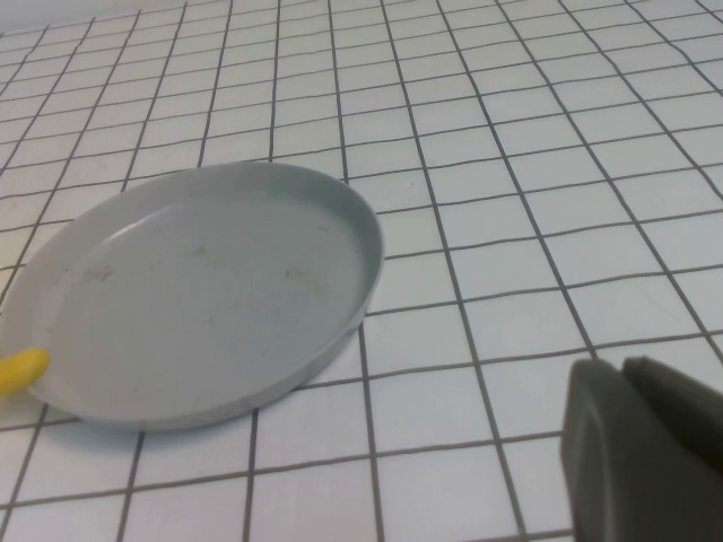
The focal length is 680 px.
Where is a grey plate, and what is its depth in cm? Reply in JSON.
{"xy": [202, 293], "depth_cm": 36.0}
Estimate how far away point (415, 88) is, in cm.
51.8
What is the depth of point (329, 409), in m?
0.291
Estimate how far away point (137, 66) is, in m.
0.618
